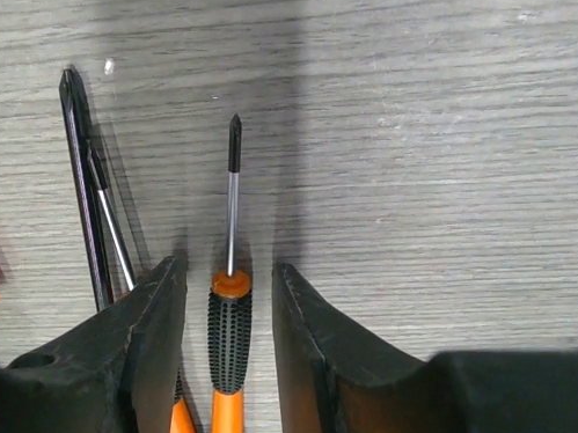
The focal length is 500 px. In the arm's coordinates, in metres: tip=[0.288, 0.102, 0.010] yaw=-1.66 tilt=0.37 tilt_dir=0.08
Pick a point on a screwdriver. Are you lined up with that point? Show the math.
Screwdriver: at (228, 307)
Spot straight below the gripper: (226, 272)
Gap right in the picture ≈ 0.002 m
Gap up in the picture ≈ -0.006 m
Picture right, in the arm's axes = (cos(yaw), sin(yaw)) = (cos(-1.66), sin(-1.66)) = (-0.089, -0.996)
Picture up, in the arm's axes = (-sin(yaw), cos(yaw)) = (0.996, -0.089)
Move = gap right × picture right + gap up × picture up = 0.002 × (-0.089, -0.996) + (-0.006) × (0.996, -0.089) = (-0.006, -0.001) m
New position = tip + move = (0.288, 0.102) + (-0.006, -0.001) = (0.282, 0.101) m
Distance to move = √((-0.006)² + (-0.001)²) = 0.006 m
Lined up (within 0.02 m)? 0.006 < 0.02, so yes
